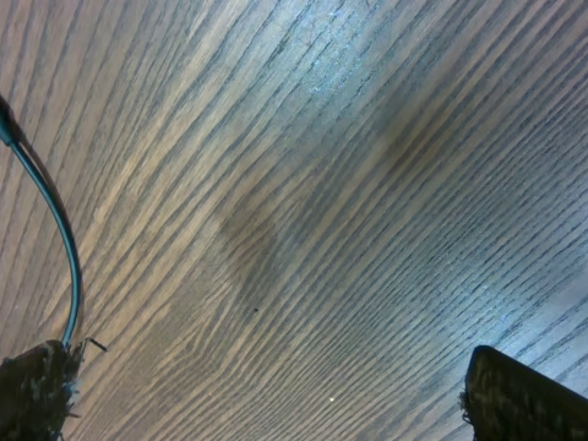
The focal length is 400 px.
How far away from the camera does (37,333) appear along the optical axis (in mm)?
220

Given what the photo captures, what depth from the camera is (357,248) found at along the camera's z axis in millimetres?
160

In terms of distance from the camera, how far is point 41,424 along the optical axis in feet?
0.26

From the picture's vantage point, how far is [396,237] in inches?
6.08

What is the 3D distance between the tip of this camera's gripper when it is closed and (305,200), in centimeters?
7.7

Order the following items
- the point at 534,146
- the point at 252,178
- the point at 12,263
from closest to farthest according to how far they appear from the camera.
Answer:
the point at 534,146 < the point at 252,178 < the point at 12,263

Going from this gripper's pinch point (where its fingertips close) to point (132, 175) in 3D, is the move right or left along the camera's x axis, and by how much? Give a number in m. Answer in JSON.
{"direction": "left", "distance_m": 0.066}

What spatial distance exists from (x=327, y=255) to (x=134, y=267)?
94 millimetres

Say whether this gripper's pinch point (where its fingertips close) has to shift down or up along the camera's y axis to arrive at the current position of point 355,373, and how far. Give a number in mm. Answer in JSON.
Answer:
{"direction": "down", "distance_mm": 34}

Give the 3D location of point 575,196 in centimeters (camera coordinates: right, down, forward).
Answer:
(9.4, -0.8, 13.6)

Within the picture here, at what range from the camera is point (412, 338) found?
0.548ft

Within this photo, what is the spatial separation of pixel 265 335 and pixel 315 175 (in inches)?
3.12

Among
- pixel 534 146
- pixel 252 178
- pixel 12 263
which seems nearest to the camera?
pixel 534 146

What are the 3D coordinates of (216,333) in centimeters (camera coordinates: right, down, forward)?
(-3.8, 5.5, 19.0)

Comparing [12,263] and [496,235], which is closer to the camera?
[496,235]

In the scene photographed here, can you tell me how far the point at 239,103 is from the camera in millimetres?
151

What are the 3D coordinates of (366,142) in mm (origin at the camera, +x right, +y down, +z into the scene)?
(26, -28, 145)

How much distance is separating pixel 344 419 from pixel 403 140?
0.13 meters

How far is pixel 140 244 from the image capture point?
18.3cm

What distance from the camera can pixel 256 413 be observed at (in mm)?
201

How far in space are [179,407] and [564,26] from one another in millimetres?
233

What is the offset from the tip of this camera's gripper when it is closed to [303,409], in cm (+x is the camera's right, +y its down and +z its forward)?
(0.9, 5.7, 9.8)

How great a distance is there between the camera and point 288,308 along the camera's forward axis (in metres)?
0.18

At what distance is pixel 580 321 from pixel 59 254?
0.756ft

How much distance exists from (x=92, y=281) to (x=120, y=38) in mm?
117
